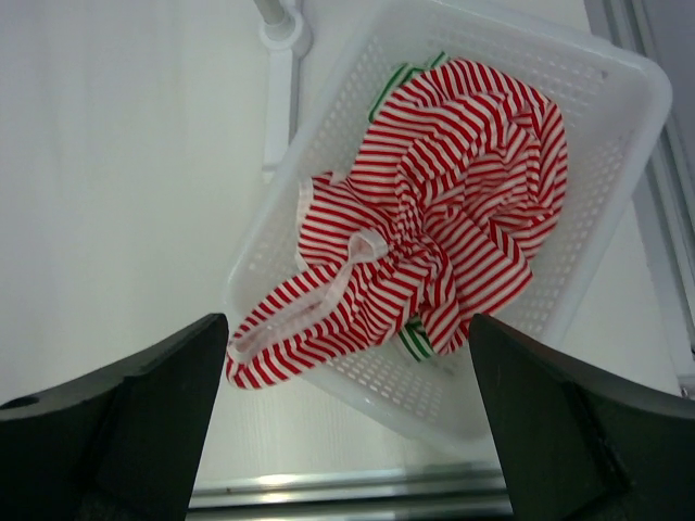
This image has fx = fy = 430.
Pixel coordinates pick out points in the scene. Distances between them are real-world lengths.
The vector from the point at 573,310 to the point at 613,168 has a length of 0.122 m.
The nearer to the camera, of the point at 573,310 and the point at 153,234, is the point at 573,310.
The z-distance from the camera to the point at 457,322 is 0.348 m.
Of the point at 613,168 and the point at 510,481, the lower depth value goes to the point at 510,481.
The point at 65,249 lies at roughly 0.519 m from the camera.
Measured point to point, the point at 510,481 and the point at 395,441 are 0.332 m apart.
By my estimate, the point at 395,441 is 0.420 m from the camera.
